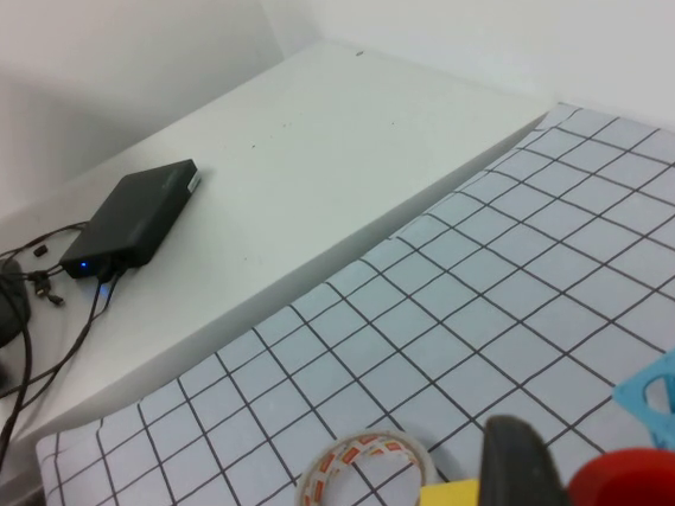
Work out which of the point at x=488, y=175 and the black box is closer to the camera. Don't guess: give "unknown" if it isn't shown.
Answer: The point at x=488, y=175.
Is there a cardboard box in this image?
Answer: No.
